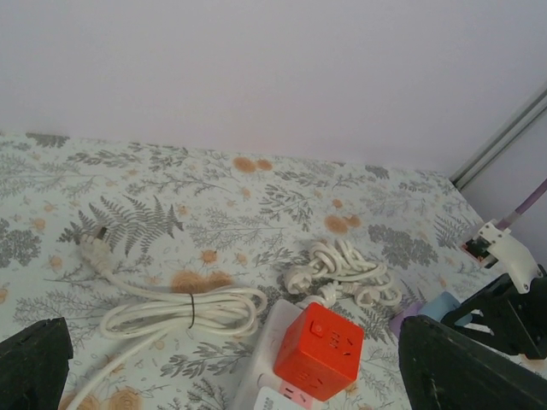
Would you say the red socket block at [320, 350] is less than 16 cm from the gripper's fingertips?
No
